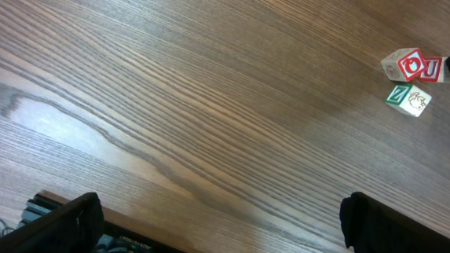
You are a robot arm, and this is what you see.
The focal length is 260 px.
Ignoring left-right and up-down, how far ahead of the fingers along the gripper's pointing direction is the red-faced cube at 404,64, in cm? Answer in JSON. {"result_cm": 22.5}
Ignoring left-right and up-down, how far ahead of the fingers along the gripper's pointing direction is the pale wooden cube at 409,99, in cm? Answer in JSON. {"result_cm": 21.5}
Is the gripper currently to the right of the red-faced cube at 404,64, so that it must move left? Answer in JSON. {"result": false}
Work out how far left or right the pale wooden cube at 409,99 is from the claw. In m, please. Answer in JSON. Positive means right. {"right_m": 0.223}
